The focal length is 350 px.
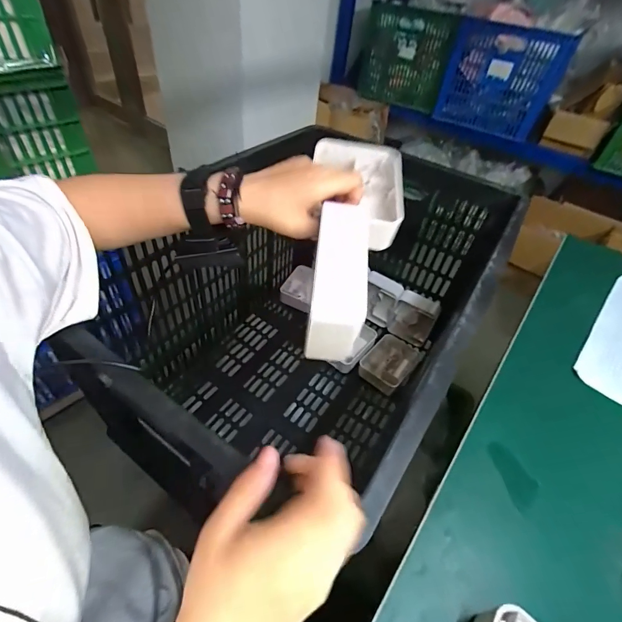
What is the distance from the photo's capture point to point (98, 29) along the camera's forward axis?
2031mm

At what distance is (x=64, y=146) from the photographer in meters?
0.666

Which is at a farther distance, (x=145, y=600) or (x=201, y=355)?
(x=201, y=355)

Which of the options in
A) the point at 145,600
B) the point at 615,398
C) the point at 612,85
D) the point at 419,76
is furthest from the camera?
the point at 419,76

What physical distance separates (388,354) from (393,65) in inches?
64.74

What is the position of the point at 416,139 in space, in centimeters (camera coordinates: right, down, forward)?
(55.4, -90.3, 183.3)

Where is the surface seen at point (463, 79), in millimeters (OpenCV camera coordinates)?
(690, -1052, 1584)

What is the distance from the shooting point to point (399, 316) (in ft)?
2.851

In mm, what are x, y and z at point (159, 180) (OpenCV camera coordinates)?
(-141, -121, 316)

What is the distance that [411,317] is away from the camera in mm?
861

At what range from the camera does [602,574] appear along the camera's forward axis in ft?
1.024

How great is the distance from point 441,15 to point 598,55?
27.75 inches

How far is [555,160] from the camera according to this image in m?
1.637

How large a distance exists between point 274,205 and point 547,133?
1.834 m

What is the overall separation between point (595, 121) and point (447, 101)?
0.602 meters

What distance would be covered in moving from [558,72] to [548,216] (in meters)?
0.646

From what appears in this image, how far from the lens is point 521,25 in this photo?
144.1 cm

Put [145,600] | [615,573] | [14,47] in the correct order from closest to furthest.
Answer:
1. [615,573]
2. [145,600]
3. [14,47]

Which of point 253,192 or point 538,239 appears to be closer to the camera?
point 253,192

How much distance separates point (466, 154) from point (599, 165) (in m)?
0.547

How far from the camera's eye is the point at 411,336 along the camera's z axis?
870 mm

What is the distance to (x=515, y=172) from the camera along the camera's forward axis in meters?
1.699

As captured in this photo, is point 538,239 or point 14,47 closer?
point 14,47
